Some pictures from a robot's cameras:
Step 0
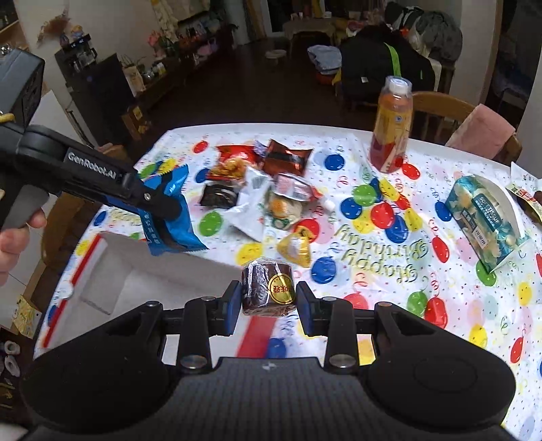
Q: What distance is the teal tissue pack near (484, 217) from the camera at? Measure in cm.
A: 29.1 cm
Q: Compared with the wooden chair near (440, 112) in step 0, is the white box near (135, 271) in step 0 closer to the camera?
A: Yes
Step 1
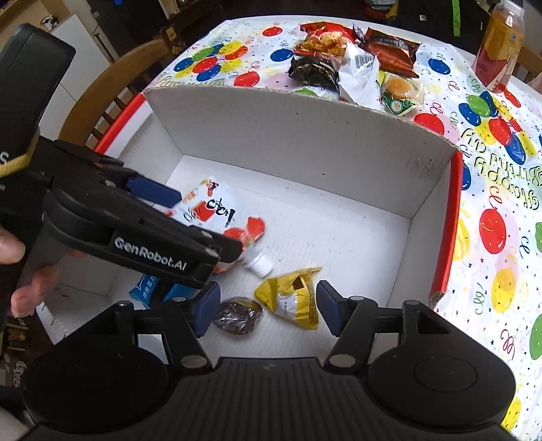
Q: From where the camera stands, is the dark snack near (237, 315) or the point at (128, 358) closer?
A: The point at (128, 358)
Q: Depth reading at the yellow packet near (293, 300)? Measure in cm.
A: 17.4 cm
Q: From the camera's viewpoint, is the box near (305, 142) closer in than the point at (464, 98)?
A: Yes
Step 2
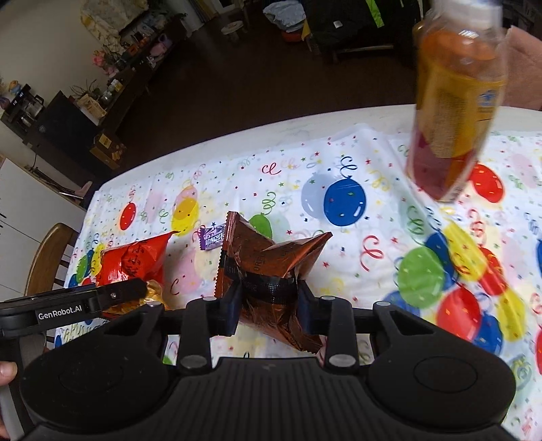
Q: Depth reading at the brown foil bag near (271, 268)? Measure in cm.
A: 13.0 cm
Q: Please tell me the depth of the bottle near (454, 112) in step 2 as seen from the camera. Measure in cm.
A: 11.9 cm
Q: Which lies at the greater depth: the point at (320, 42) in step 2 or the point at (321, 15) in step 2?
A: The point at (320, 42) in step 2
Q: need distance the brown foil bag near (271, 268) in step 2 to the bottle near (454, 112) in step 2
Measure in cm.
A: 15.3 cm
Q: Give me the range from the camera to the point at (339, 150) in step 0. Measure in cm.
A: 51.3 cm
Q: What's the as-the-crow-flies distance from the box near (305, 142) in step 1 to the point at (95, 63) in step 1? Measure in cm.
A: 205.6 cm
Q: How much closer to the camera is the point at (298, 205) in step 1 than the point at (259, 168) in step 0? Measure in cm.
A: 24.0 cm
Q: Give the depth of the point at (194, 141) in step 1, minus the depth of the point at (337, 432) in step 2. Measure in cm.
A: 22.8 cm
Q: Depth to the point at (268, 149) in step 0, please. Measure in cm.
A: 49.7 cm
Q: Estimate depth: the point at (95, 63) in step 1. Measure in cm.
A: 127.4 cm
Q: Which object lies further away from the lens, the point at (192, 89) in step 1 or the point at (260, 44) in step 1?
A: The point at (260, 44) in step 1
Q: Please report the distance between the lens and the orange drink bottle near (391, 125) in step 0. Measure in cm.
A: 37.6 cm
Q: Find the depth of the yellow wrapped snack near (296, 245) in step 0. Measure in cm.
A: 35.6 cm
